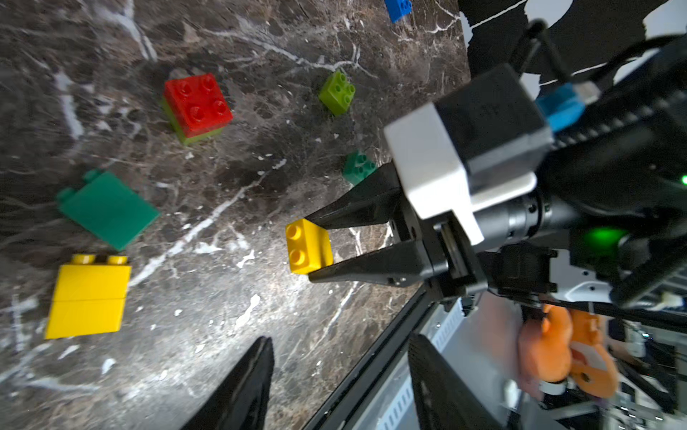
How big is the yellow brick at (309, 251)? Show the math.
Actual size ~ 3.2 cm
Endpoints: (303, 219), (313, 270)
Size in pixels = sqrt((313 - 303)**2 + (270 - 219)**2) = 52 px
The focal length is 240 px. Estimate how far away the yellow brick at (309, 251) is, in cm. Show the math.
Depth = focal length * actual size / size in pixels = 240 * 3.2 / 52 = 14.8 cm
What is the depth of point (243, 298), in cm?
21.8
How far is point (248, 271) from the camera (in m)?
0.222
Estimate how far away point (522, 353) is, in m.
0.716
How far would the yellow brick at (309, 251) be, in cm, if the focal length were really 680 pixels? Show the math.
Depth = focal length * actual size / size in pixels = 680 * 3.2 / 52 = 41.8 cm
